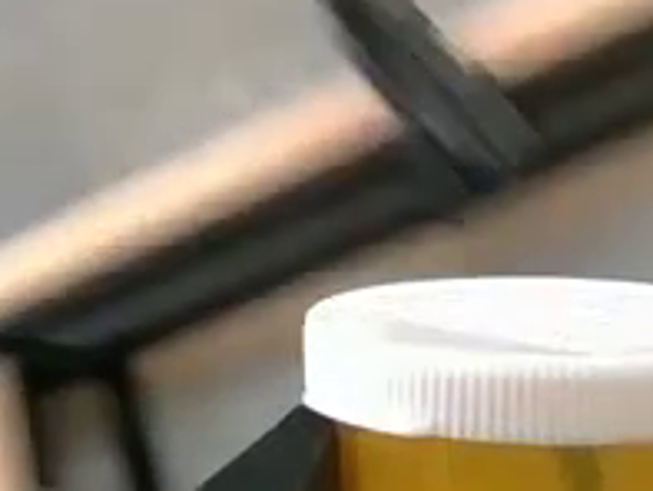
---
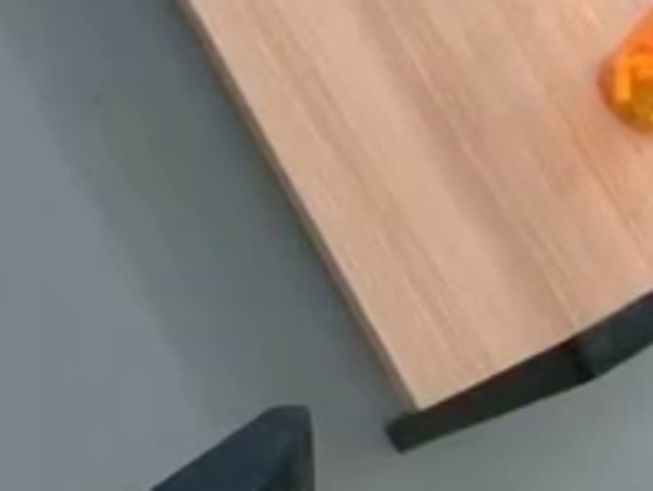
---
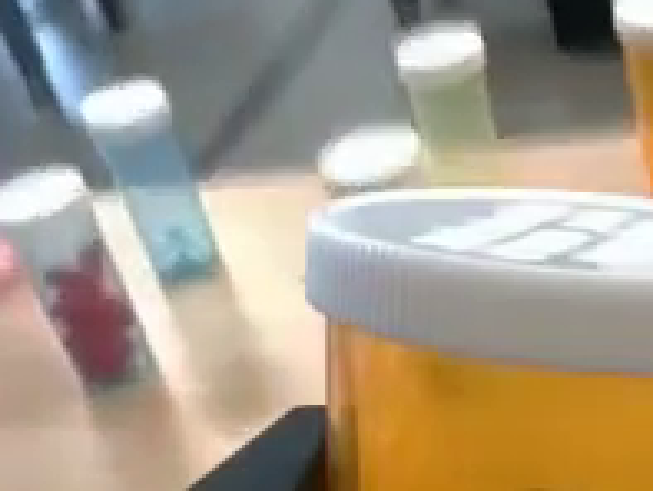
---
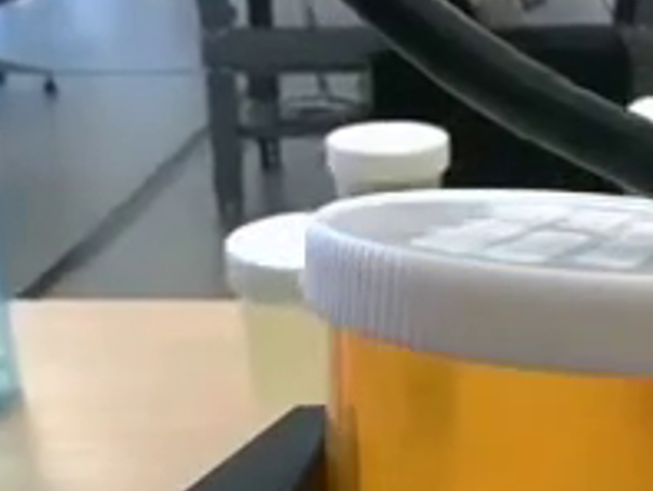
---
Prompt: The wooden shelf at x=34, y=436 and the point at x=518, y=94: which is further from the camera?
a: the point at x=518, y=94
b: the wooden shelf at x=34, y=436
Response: b: the wooden shelf at x=34, y=436

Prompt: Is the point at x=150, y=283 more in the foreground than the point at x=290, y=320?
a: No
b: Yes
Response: a: No

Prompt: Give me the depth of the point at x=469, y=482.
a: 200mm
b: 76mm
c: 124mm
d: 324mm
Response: b: 76mm

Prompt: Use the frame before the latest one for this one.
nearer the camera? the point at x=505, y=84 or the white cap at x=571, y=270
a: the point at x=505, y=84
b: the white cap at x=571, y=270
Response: b: the white cap at x=571, y=270

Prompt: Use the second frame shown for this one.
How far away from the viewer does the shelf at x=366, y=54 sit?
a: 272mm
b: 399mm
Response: b: 399mm

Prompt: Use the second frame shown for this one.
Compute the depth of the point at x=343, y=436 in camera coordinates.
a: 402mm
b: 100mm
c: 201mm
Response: a: 402mm

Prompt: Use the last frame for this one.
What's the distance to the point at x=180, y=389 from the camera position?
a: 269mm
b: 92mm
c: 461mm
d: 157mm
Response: a: 269mm

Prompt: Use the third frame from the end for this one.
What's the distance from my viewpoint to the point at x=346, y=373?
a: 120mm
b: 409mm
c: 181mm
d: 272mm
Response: b: 409mm

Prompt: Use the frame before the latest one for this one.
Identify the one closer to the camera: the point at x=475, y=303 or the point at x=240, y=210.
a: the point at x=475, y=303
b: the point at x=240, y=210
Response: a: the point at x=475, y=303

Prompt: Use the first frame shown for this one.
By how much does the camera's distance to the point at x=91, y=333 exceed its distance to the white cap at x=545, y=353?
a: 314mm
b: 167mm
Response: b: 167mm

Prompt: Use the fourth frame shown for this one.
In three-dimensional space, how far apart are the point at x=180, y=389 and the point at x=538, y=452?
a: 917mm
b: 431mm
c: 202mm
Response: c: 202mm

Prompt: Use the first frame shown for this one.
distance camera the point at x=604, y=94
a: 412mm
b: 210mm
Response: b: 210mm

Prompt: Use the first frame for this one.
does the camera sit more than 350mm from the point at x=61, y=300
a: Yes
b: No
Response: b: No

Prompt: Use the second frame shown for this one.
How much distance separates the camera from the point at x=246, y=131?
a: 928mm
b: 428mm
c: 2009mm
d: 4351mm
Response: b: 428mm

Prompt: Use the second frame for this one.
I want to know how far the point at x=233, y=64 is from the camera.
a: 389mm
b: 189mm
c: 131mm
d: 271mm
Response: a: 389mm

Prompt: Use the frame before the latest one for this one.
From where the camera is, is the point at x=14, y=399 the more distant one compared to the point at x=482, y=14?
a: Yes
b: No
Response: b: No

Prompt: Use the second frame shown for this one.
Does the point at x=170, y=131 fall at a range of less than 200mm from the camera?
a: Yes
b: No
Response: b: No

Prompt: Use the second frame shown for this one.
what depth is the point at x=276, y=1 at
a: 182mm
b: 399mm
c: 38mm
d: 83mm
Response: b: 399mm

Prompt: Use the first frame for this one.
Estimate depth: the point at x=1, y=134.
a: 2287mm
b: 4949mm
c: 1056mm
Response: c: 1056mm

